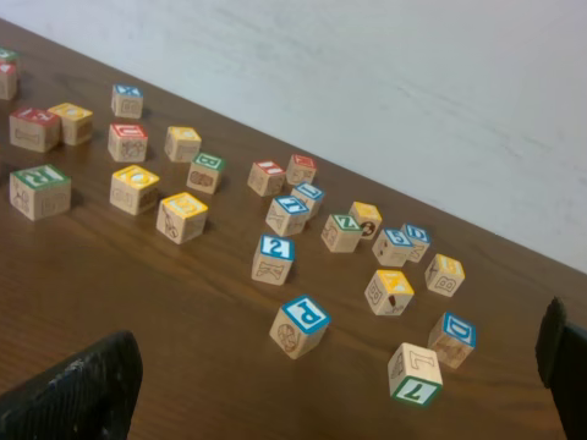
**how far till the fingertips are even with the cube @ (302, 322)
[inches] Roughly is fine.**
~6 in

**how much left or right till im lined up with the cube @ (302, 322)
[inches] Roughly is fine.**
left 1 in

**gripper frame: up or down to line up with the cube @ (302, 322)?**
down

